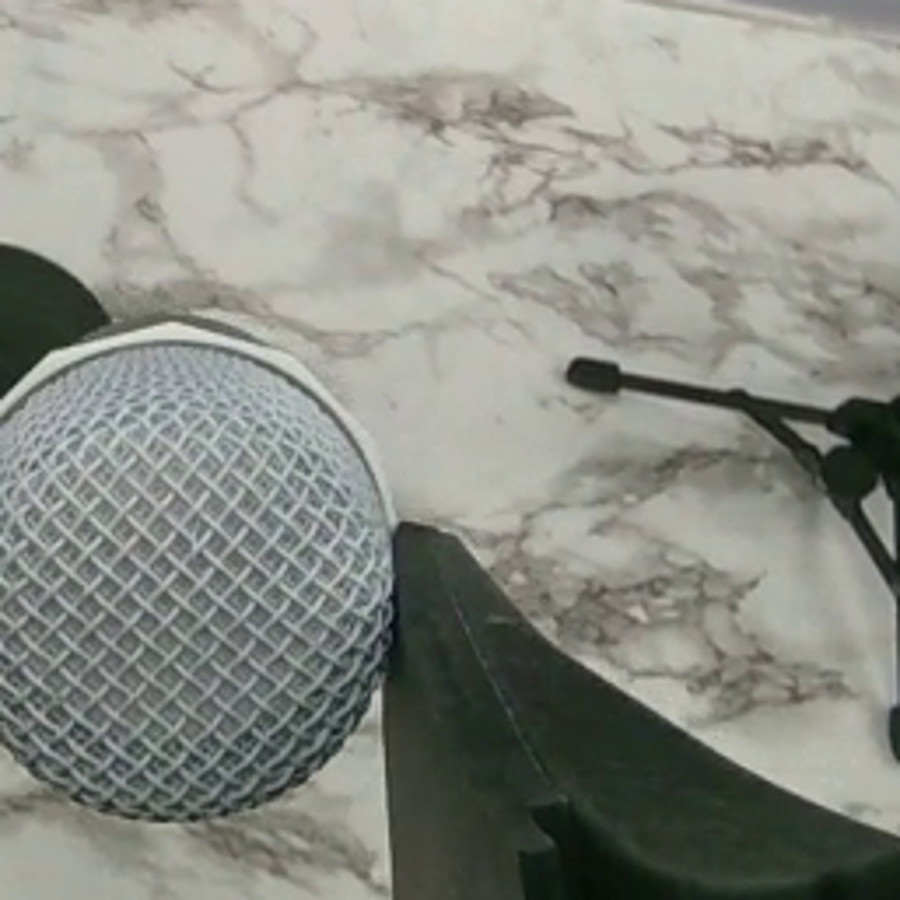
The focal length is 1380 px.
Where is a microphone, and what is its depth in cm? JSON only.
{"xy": [162, 534], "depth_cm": 13.1}
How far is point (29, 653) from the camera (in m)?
0.132
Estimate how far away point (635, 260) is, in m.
0.599
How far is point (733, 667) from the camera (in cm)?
53.0
